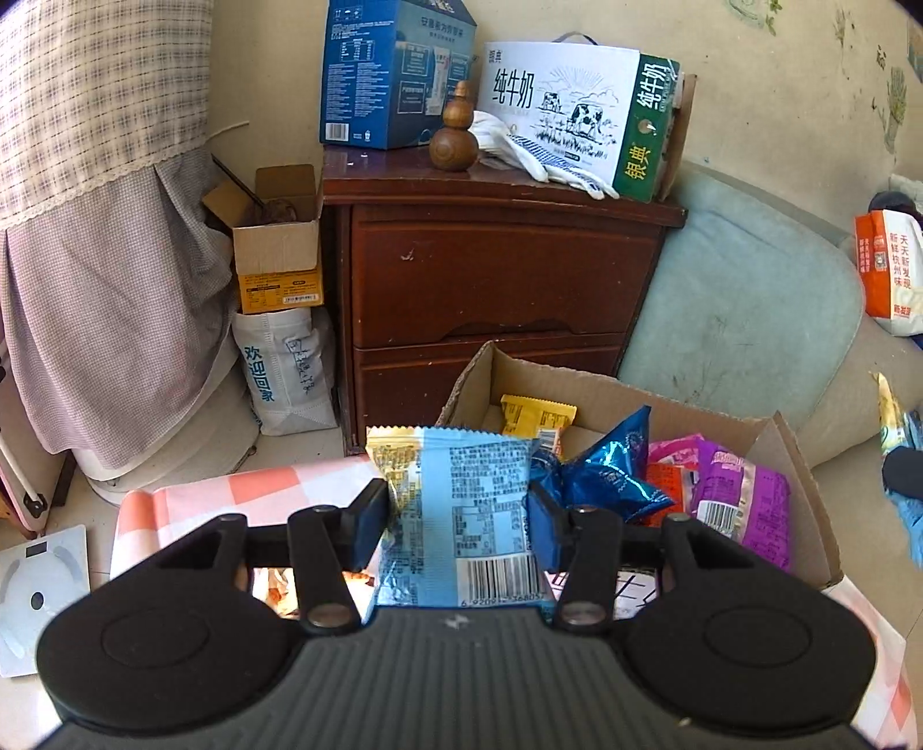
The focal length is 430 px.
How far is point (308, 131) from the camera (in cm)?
67.1
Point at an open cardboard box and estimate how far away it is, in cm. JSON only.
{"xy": [606, 387], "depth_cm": 36.6}
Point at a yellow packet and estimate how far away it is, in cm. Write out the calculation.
Location: (537, 416)
Edge pixels: (502, 406), (563, 429)
Apparent span = sqrt((563 - 502)^2 + (429 - 406)^2) = 65 px
Real span: about 5.8 cm
Distance from the camera = focal length * real span / apparent span = 430 * 5.8 / 65 = 38.4 cm
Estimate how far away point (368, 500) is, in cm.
12.2
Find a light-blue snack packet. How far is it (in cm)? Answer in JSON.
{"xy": [462, 508], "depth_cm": 13.3}
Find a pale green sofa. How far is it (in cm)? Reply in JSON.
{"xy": [745, 312], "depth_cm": 44.9}
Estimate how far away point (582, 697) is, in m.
0.042
